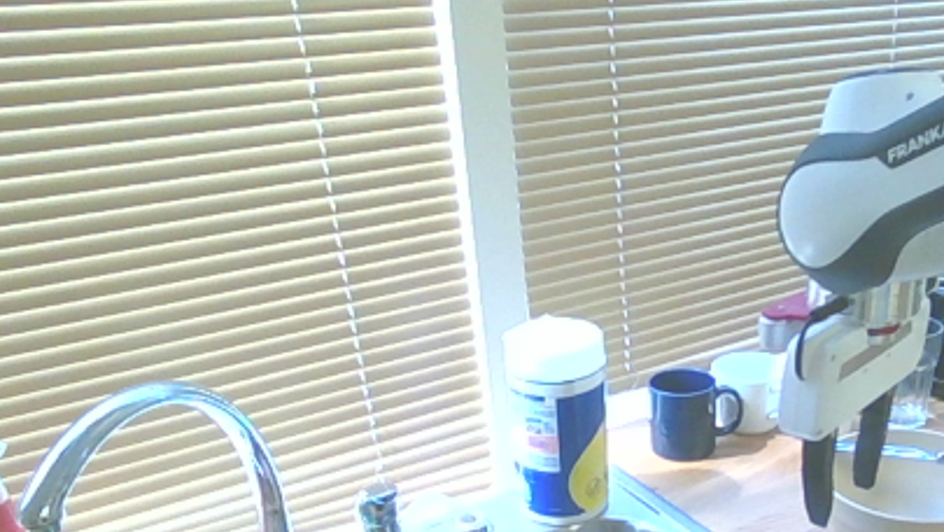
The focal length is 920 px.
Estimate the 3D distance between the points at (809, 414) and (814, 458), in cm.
7.1
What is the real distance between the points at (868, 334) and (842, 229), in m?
0.18
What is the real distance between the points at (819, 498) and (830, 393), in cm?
10.8
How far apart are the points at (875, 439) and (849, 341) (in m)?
0.15
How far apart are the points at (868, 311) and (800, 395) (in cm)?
8.3
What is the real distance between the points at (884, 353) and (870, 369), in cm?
2.5
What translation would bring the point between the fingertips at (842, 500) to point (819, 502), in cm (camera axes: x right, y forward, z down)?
-3.1, -4.5, -0.4
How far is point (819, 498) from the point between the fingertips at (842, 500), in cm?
5.7
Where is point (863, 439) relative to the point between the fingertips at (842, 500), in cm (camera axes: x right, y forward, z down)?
2.2, 1.5, -5.1
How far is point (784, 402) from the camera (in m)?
0.68
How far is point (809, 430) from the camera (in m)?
0.68
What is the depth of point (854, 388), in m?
0.71
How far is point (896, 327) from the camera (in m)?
0.71
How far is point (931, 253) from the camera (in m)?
0.56
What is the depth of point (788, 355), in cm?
67.2
